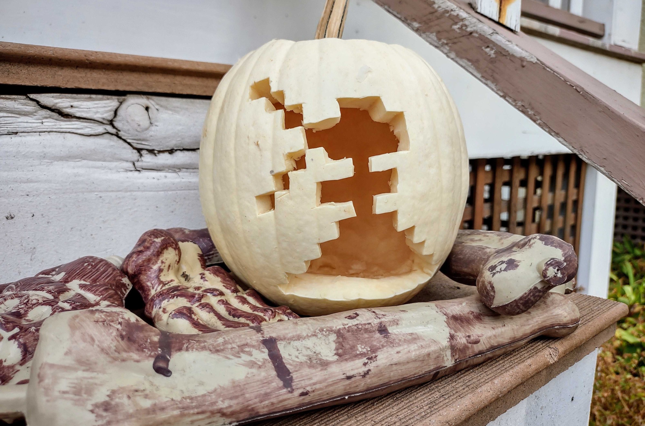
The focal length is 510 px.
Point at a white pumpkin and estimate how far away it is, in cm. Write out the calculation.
Position in the image: (333, 172)
Edges: (302, 42), (364, 306)
Size in pixels = √((364 − 302)² + (306 − 42)²) = 271 px
Physical size ≈ 28.0 cm
Depth = focal length × physical size ÷ size in pixels = 510 × 28.0 ÷ 271 = 52.7 cm
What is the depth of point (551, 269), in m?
0.476
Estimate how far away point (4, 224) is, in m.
0.648
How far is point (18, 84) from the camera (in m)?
0.630
